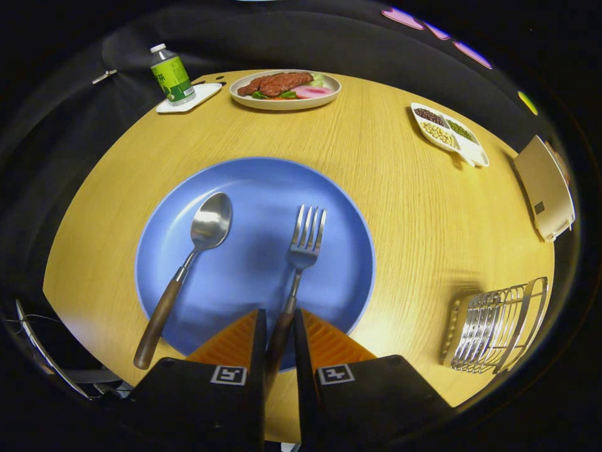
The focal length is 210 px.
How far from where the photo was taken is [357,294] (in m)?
0.142

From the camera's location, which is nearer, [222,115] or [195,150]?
[195,150]

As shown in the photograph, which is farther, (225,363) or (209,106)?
(209,106)

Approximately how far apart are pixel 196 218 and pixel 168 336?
0.123 metres

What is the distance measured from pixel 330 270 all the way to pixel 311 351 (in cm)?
8.2

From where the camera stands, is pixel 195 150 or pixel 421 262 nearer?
pixel 421 262

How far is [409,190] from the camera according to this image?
209 millimetres

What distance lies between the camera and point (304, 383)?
0.061 m

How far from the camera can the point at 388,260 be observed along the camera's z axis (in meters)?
0.169

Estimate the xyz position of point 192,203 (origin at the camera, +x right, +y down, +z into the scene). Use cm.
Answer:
(-10.5, -2.7, 17.9)

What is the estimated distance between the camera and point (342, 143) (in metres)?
0.242

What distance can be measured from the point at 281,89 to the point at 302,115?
8.0cm

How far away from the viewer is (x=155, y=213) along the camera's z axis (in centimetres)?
15.5

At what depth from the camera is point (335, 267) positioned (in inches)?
6.29

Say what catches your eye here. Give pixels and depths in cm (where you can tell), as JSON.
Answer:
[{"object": "wire cutlery holder", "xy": [496, 326]}, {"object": "fork", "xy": [304, 242], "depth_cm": 16.5}, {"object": "blue plate", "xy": [252, 188], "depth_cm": 19.3}, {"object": "spoon", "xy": [209, 225], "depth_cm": 17.0}, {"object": "green bottle", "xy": [173, 76]}, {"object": "beige box", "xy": [545, 186]}]

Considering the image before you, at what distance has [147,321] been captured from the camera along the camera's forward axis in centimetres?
13.5

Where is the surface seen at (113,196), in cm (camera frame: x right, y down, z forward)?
(-26.7, -5.3, 20.0)

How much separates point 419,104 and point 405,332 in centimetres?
44.8
